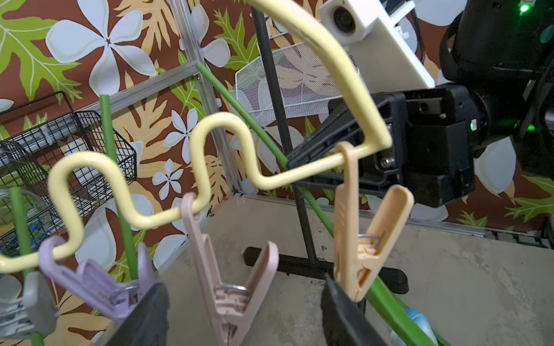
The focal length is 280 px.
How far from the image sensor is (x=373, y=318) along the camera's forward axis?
1.623ft

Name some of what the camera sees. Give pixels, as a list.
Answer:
- flowers [109,130]
- pink clothespin [231,296]

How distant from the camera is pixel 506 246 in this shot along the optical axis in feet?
1.83

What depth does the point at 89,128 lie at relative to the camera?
503 mm

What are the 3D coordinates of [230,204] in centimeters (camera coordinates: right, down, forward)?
(-14.4, 8.4, 83.9)

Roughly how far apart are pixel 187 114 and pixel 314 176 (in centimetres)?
63.7

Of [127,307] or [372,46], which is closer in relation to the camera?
[127,307]

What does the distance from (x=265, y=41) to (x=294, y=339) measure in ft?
1.44

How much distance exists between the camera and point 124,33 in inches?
21.98

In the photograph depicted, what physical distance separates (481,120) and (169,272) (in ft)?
2.15

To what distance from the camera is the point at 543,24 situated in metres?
0.19

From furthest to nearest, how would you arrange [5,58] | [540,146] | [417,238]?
1. [417,238]
2. [5,58]
3. [540,146]

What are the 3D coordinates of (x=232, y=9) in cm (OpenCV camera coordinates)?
(-10.7, -36.7, 62.0)

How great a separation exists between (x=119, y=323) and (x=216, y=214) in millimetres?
701

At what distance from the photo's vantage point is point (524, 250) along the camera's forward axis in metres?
0.55

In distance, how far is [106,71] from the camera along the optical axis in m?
0.53

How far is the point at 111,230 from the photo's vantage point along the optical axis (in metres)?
0.58

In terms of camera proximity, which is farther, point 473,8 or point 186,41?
point 186,41
